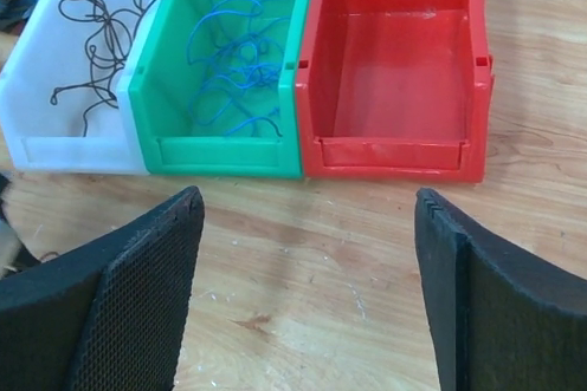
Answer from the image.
Of the green bin at (224, 156) and the red bin at (389, 150), which would the gripper's fingertips have to travel farther to reach?
Answer: The green bin.
State which way the white bin at (27, 109) must move sideways for it to be horizontally centred in the photo.
Answer: Right.
With a forward move of 100 millimetres, do the fingertips end up short of where they'd be level with the white bin at (27, 109)? Yes or no?
Answer: Yes.
